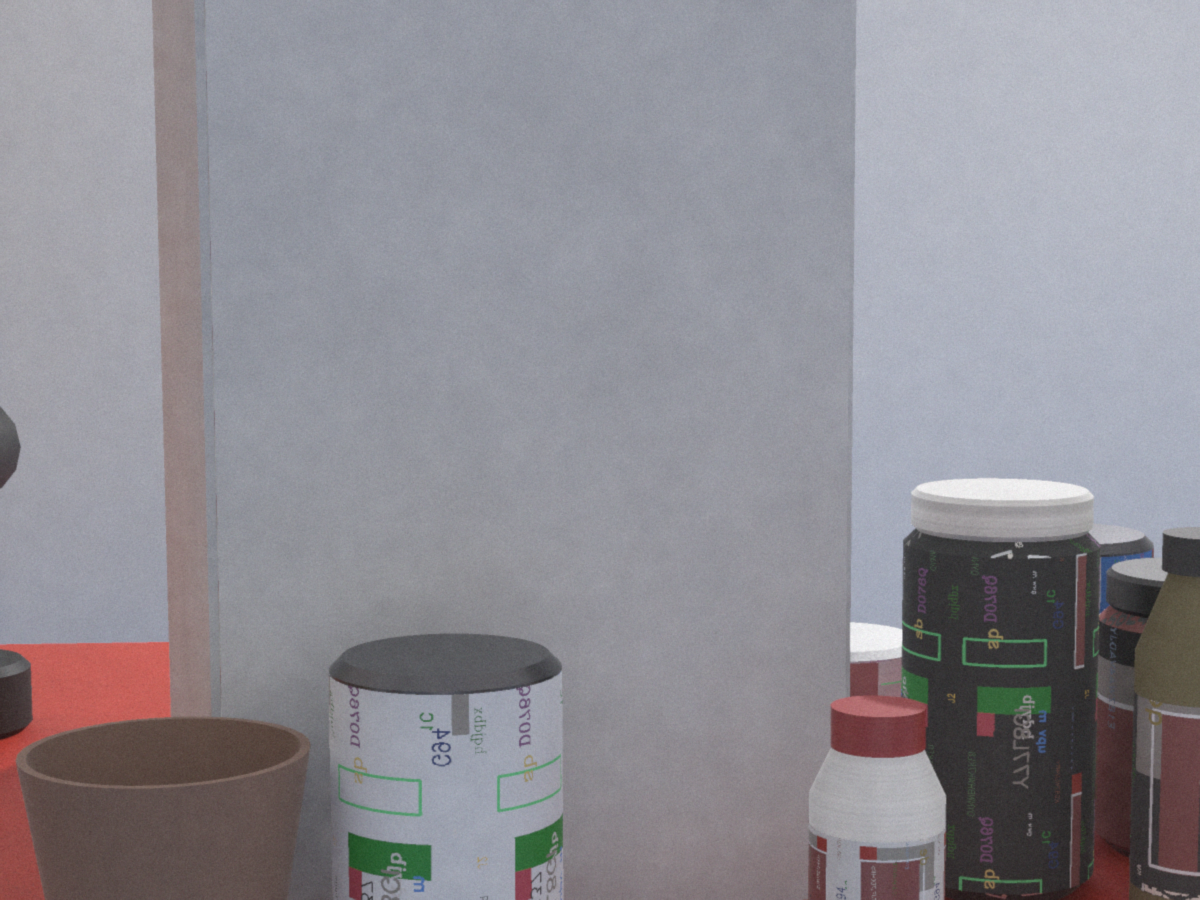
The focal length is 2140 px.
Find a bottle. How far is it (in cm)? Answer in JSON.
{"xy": [877, 806], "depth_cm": 66.0}
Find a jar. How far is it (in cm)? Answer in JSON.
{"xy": [1007, 678], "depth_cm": 75.7}
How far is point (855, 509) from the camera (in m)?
4.215
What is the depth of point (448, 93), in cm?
71.4
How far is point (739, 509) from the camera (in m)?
0.757
